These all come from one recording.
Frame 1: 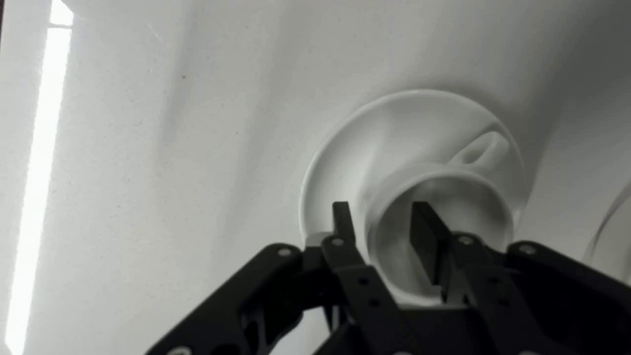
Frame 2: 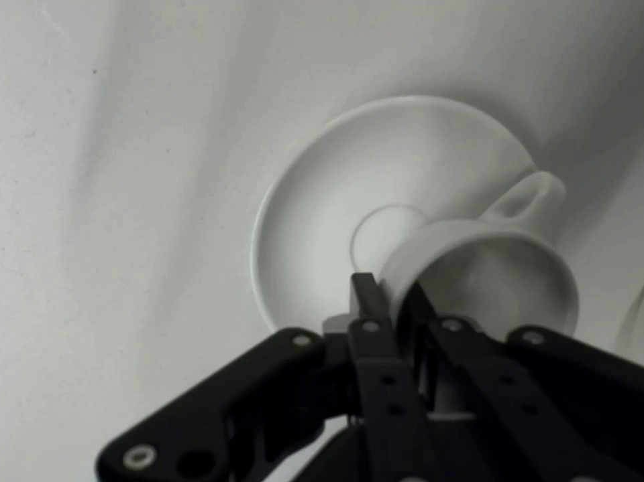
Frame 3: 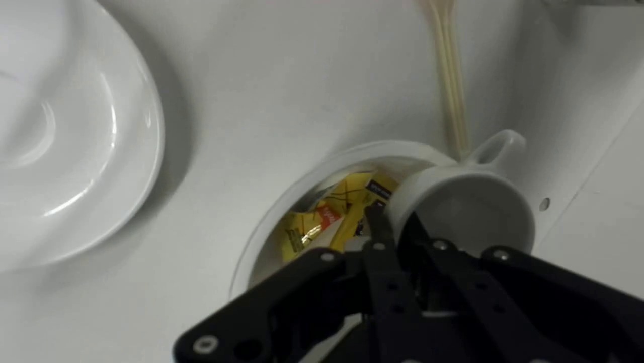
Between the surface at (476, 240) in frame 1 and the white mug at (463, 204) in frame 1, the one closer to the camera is the surface at (476, 240) in frame 1.
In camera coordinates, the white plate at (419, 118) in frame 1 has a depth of 18.6cm.
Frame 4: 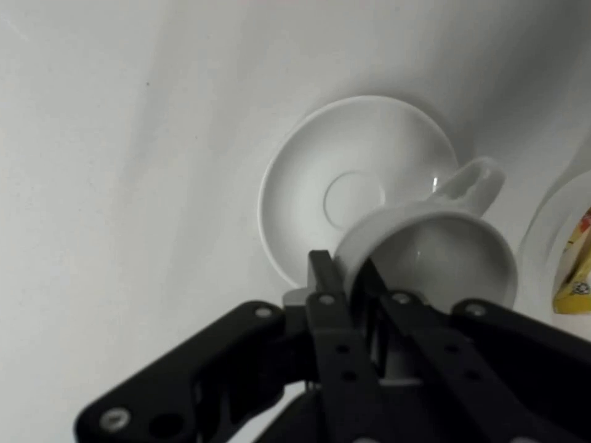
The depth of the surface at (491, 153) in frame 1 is 18.7cm.
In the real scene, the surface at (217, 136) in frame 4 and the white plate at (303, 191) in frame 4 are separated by 5.8cm, point to point.
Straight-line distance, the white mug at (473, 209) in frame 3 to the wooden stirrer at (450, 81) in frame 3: 9.9cm.
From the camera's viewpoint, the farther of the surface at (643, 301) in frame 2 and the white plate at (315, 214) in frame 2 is the surface at (643, 301) in frame 2.
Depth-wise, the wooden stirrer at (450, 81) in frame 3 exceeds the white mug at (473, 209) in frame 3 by 5.9cm.
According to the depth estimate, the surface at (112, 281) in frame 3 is 19.1cm from the camera.
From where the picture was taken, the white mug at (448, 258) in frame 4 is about 19.2cm away.
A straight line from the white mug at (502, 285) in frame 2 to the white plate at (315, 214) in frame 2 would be 8.0cm long.
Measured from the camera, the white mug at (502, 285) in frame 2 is 20.0cm away.
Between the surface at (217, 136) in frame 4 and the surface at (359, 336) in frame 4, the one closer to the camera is the surface at (359, 336) in frame 4.
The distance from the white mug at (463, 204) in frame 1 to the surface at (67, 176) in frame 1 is 20.8cm.
